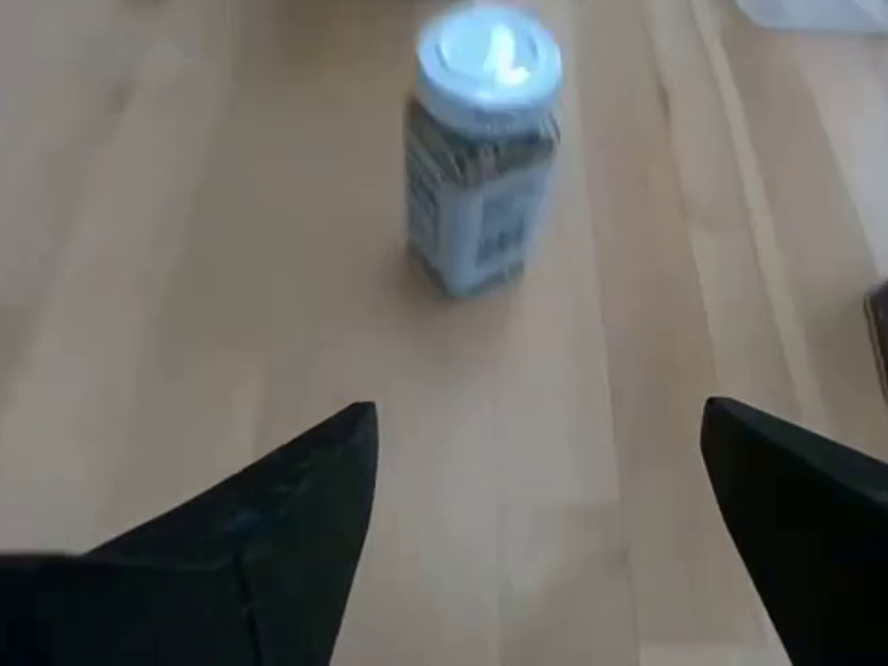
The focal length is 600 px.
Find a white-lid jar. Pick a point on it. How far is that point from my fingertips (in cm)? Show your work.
Where the fingertips would meet: at (537, 439), depth ≈ 10.9 cm
White-lid jar: at (489, 54), depth ≈ 17.6 cm
Ahead = object depth − fingertip depth = 17.6 − 10.9 = 6.7 cm
Right of the fingertips ≈ -0.8 cm
Down from the fingertips ≈ -10.1 cm
Total distance = √(ahead² + right² + down²) = √(6.7² + (-0.8)² + (-10.1)²) = 12.1 cm
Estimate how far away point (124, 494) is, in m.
0.213
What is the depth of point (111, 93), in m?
0.303
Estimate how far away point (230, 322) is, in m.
0.248
